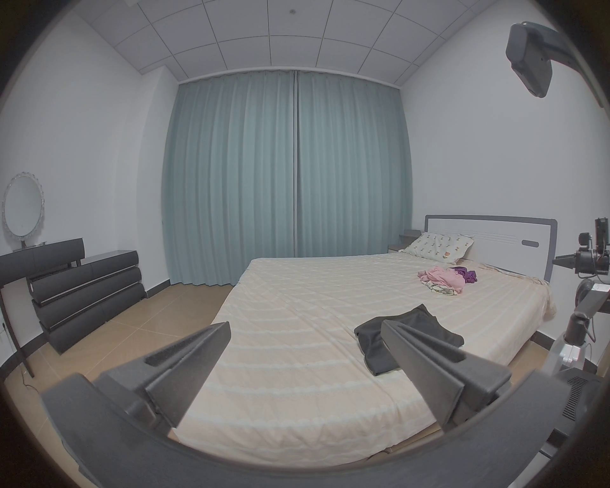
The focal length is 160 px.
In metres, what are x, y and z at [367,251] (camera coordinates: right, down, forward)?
(0.814, 0.092, 2.037)

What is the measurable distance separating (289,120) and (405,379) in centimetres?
235.9

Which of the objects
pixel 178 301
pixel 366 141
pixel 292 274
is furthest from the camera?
pixel 366 141

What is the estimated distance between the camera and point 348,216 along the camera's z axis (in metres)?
1.951

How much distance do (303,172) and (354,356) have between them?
184.7 centimetres

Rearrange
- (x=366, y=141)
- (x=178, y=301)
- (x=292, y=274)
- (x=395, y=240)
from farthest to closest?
1. (x=395, y=240)
2. (x=366, y=141)
3. (x=178, y=301)
4. (x=292, y=274)

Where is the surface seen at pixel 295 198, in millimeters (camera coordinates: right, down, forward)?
(-99, -520, 1860)

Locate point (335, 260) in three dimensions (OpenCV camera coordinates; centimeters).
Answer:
(29.4, 15.2, 154.0)

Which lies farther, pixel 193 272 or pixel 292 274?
pixel 193 272

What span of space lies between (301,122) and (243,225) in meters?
1.452

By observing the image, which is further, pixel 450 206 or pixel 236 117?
pixel 236 117

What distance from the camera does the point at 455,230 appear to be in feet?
4.371

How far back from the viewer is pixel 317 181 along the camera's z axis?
1859 millimetres

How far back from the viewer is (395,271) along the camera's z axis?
1121 mm

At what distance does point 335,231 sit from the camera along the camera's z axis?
195.7 cm

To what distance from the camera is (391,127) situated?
1.858m

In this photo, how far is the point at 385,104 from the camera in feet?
5.891

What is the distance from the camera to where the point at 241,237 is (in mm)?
1854

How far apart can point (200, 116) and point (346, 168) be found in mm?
2016

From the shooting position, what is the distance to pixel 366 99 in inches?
69.53

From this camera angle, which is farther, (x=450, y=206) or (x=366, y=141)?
(x=366, y=141)

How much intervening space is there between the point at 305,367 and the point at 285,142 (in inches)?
81.53

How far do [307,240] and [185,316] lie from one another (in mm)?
1464
